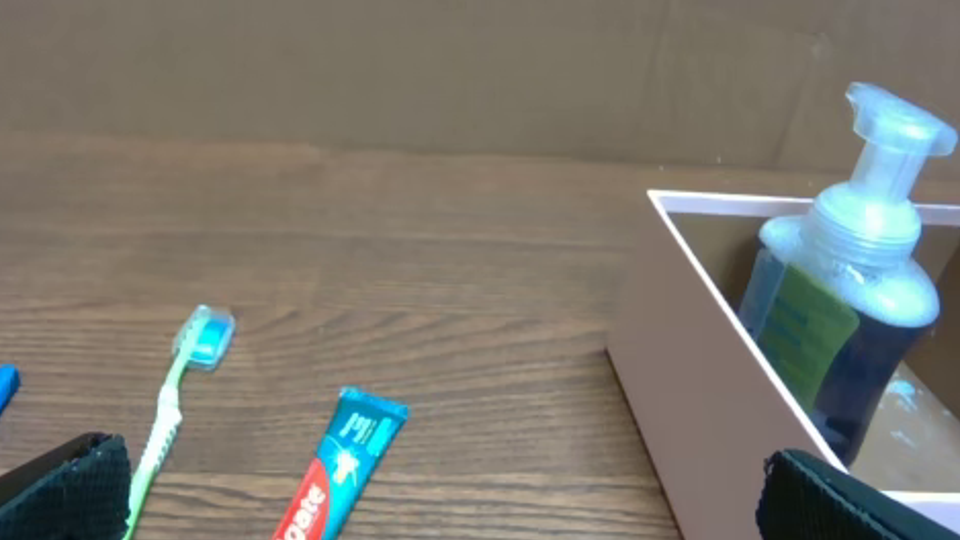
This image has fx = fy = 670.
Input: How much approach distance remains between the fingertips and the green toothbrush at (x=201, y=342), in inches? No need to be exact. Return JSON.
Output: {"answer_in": 9}
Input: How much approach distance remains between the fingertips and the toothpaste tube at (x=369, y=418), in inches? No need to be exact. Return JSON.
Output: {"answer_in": 7}
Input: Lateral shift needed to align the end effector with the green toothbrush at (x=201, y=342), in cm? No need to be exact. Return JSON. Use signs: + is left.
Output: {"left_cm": 13}
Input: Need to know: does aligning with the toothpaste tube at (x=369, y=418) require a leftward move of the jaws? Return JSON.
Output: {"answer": true}
